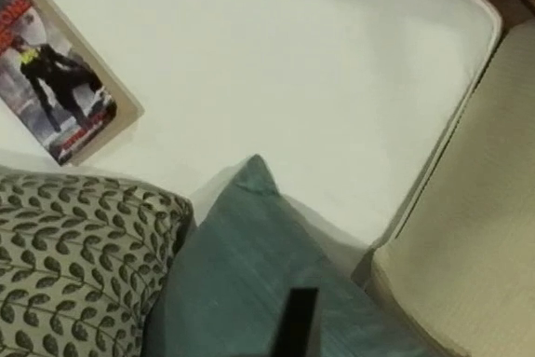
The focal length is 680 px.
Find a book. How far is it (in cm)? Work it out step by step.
Location: (27, 52)
Endpoints: (7, 104), (82, 41)
Size in pixels = sqrt((82 - 7)^2 + (104 - 41)^2) = 98 px
True size: about 11.1 cm
Distance from the camera = focal length * true size / size in pixels = 680 * 11.1 / 98 = 77.0 cm
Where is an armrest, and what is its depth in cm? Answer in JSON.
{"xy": [524, 260], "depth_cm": 65.0}
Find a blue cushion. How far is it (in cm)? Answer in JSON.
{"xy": [250, 255], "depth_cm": 70.2}
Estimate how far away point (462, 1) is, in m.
0.76
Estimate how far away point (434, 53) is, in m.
0.77
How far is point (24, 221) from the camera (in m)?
0.67
